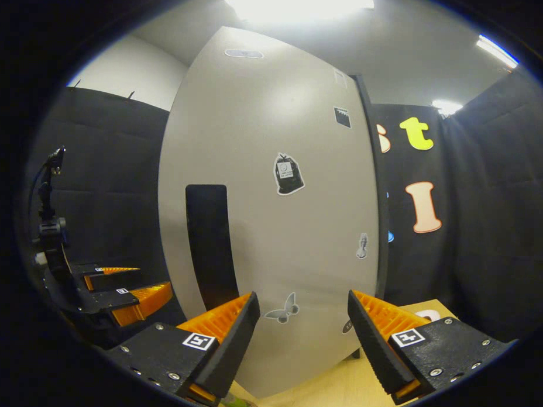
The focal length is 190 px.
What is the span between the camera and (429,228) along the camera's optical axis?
674 mm

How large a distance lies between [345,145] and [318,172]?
9.3cm

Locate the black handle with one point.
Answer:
(209, 245)

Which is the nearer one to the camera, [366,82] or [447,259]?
[447,259]

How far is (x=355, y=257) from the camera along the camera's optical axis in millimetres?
274

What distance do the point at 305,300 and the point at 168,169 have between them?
23.4 centimetres

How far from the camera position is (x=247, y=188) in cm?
18.6

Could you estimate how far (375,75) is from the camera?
3.158 feet

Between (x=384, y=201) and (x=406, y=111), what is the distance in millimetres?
1058

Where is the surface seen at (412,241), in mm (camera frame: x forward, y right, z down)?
(696, 671, 206)

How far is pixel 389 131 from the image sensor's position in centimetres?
85.7

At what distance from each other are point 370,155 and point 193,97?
0.318 metres

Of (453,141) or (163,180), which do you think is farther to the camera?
(453,141)

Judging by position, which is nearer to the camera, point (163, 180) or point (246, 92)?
point (163, 180)

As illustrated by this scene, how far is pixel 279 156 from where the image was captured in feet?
0.682

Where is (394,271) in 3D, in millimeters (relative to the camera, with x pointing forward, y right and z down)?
(690, 569, 366)

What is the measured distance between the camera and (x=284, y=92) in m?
0.218

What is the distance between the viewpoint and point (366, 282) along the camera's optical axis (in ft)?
0.956
